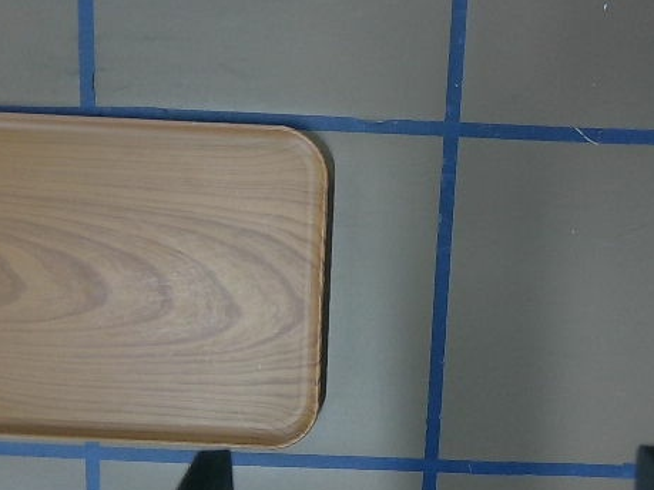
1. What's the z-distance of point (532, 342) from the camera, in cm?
I'd say 45.9 cm.
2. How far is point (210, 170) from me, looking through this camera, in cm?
It's about 45.3 cm away.
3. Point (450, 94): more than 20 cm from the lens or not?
Yes
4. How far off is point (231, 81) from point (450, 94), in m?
0.147 m
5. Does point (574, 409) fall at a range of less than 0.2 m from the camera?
No
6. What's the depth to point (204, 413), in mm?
Somewhere near 481 mm.
